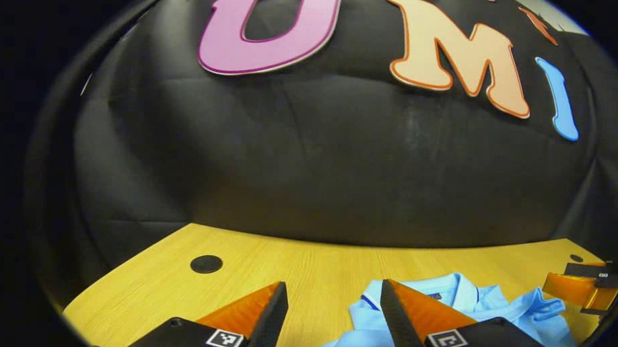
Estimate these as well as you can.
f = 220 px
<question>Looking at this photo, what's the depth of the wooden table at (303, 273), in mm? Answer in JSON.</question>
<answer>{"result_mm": 273}</answer>
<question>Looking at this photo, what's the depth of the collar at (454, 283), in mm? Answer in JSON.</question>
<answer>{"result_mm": 213}</answer>
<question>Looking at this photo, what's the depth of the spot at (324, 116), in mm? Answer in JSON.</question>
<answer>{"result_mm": 326}</answer>
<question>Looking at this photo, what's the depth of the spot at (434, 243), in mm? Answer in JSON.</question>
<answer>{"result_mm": 345}</answer>
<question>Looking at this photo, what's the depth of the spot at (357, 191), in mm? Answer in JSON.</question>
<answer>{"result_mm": 343}</answer>
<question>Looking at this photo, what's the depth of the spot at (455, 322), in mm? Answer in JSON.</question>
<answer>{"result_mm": 61}</answer>
